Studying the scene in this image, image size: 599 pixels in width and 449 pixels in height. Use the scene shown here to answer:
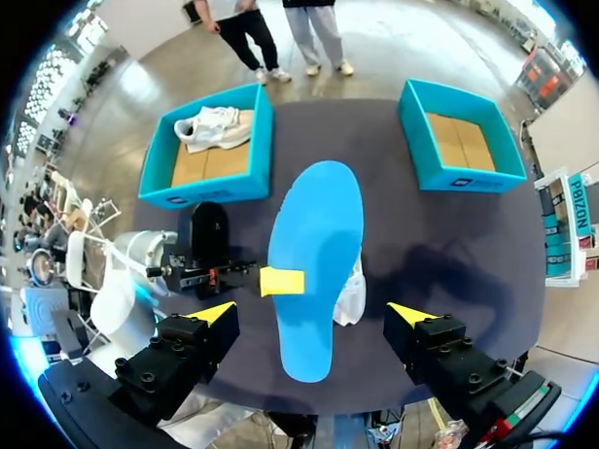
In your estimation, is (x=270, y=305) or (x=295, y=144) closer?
(x=270, y=305)

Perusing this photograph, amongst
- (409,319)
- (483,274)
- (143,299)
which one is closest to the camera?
(409,319)

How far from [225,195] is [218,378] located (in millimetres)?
551

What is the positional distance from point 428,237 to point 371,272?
0.181 m

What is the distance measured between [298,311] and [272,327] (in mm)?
342

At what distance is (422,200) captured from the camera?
1.565ft

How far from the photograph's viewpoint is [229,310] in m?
0.097

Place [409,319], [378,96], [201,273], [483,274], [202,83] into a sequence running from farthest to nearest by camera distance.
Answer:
[202,83] → [378,96] → [483,274] → [201,273] → [409,319]

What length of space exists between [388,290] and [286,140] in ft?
1.624

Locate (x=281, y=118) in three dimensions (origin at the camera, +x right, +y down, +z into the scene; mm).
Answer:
(-60, -336, 583)

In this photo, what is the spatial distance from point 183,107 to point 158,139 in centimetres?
12.9

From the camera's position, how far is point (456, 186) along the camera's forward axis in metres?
0.428

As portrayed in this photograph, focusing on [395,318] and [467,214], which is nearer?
[395,318]

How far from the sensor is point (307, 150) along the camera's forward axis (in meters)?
0.549

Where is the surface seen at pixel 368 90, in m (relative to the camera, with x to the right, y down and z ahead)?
(0.586, -1.201, 1.467)

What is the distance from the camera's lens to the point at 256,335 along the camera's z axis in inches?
18.72

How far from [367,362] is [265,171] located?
1.847ft

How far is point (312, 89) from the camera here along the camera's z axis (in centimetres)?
153.8

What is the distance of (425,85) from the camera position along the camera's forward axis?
1.326ft

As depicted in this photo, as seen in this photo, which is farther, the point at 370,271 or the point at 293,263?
the point at 370,271

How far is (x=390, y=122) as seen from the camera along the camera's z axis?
532mm

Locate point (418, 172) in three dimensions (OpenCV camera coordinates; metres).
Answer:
(0.318, -0.144, 0.472)

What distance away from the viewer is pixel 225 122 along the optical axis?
1.639ft
